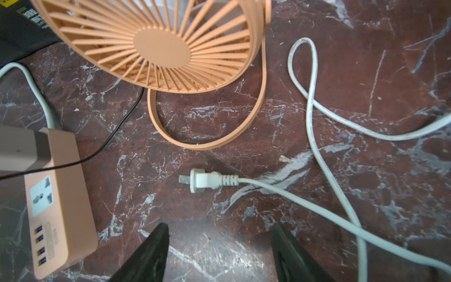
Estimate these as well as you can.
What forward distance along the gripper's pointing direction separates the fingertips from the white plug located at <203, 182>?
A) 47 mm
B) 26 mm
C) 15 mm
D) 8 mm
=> A
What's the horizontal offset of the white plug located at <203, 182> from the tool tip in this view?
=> 17 mm left.
